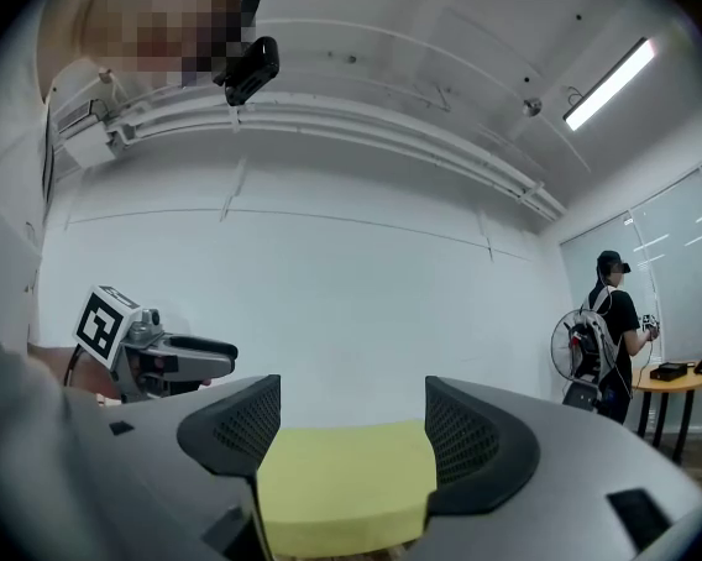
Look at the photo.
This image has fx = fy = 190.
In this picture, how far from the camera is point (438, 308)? about 1332 millimeters
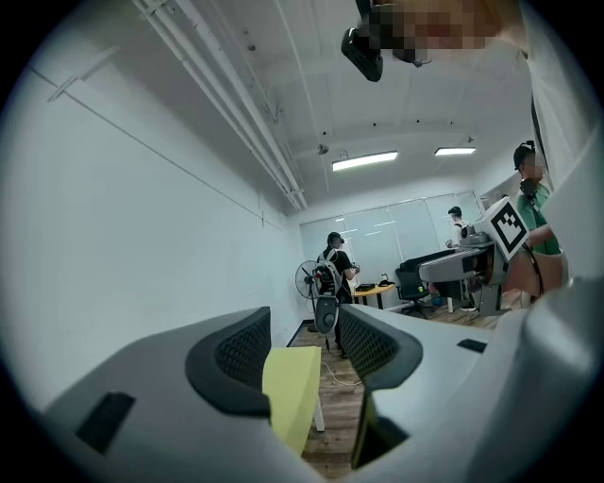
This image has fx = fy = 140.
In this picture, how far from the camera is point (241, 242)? about 1508 millimeters
